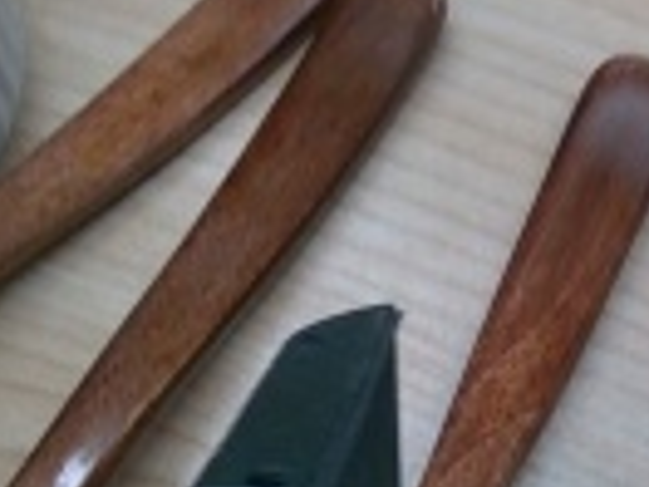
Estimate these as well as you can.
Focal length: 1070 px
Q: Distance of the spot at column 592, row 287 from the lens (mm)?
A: 138
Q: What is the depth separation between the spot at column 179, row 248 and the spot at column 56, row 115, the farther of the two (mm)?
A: 22
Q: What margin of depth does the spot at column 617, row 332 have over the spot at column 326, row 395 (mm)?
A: 54
